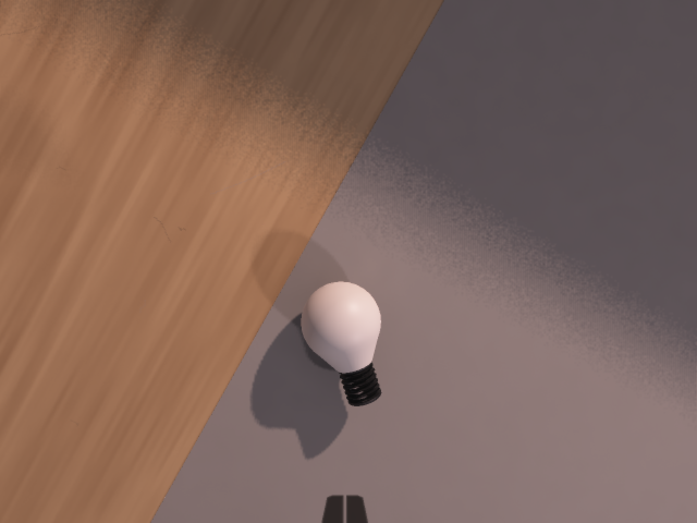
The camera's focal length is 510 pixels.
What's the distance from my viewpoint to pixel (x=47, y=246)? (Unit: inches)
7.4 in
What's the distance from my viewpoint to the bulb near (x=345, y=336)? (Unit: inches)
7.0 in
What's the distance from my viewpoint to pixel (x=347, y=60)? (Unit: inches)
7.8 in
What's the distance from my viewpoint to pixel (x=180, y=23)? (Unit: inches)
7.4 in
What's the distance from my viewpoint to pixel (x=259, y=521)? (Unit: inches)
8.3 in
